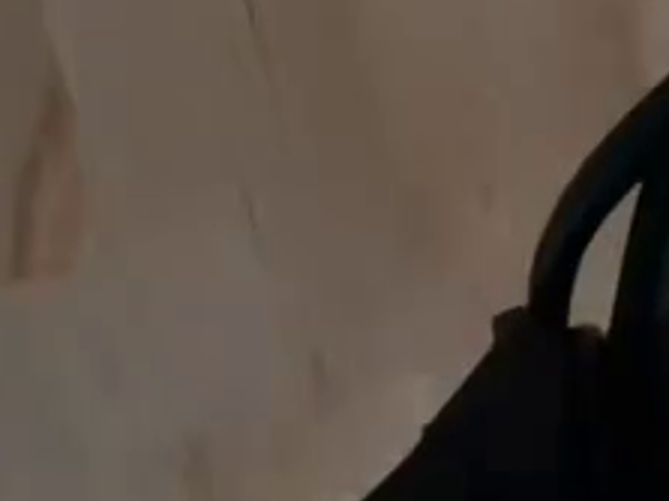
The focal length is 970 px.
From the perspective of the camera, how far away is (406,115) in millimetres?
171

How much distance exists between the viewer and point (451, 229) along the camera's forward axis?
0.179 meters

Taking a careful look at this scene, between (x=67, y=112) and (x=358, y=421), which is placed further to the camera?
(x=358, y=421)

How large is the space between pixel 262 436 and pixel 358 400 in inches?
0.73

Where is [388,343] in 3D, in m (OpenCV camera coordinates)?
(0.011, 0.017, 0.184)

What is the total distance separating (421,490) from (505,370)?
0.95 inches

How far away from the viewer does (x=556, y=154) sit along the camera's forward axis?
177mm

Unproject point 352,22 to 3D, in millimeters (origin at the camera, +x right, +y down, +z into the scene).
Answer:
(3, -39, 165)

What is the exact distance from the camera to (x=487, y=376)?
0.287ft

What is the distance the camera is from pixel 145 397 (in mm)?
180

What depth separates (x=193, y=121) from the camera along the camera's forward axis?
0.548ft

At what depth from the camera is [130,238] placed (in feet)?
0.563

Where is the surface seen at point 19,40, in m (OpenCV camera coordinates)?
(-0.048, -0.033, 0.160)

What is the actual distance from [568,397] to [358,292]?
9.9 centimetres

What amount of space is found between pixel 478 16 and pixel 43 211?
0.260ft

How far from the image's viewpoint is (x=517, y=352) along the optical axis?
93 mm

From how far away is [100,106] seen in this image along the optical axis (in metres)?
0.164

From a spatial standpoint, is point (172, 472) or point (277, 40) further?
point (172, 472)

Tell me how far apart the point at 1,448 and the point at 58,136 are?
55mm
